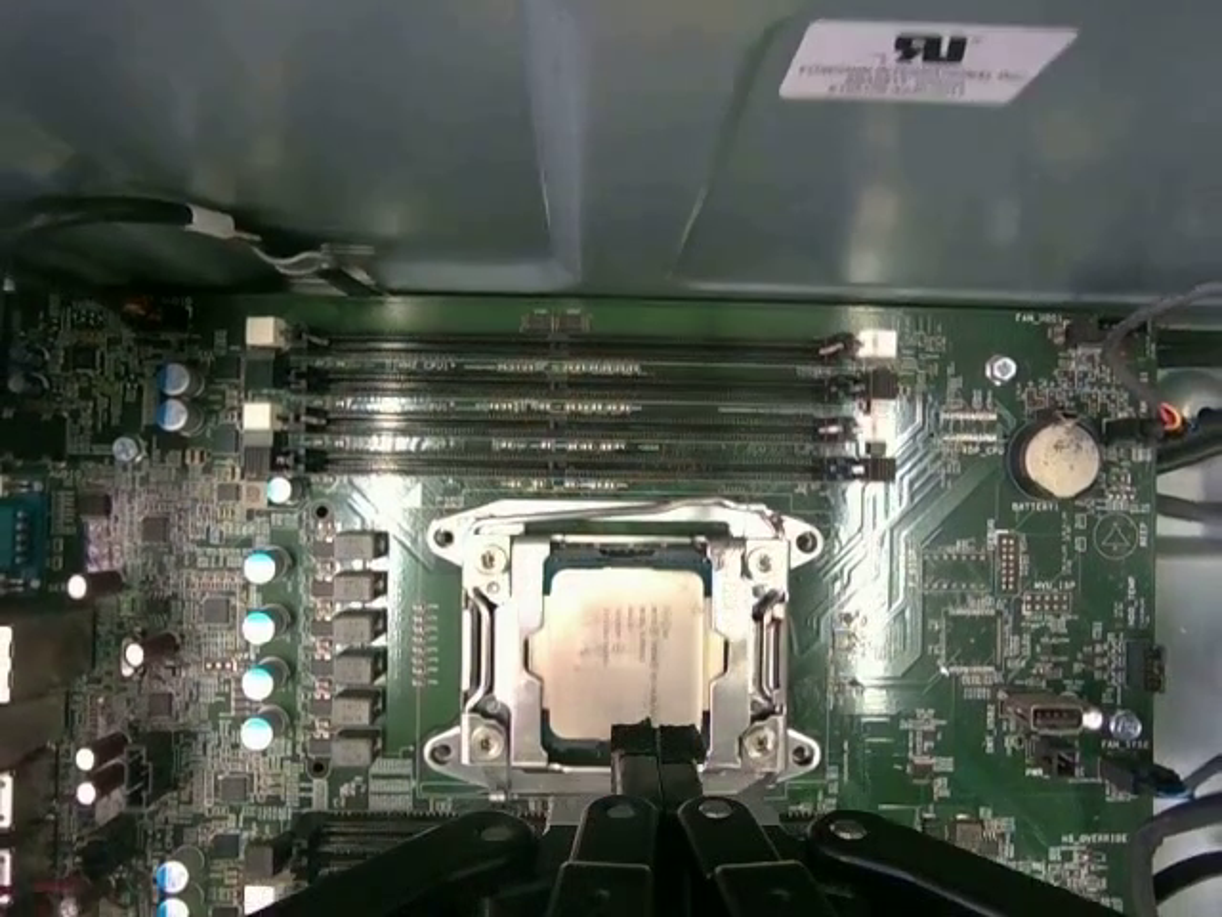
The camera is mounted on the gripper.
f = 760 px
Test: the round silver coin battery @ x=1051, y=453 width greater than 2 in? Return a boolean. False
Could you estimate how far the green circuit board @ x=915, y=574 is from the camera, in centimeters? ~20.1 cm.
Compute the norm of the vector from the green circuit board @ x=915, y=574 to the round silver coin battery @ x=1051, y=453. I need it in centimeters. ~4.7 cm.
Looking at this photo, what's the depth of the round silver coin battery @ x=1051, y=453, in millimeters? ~197 mm.
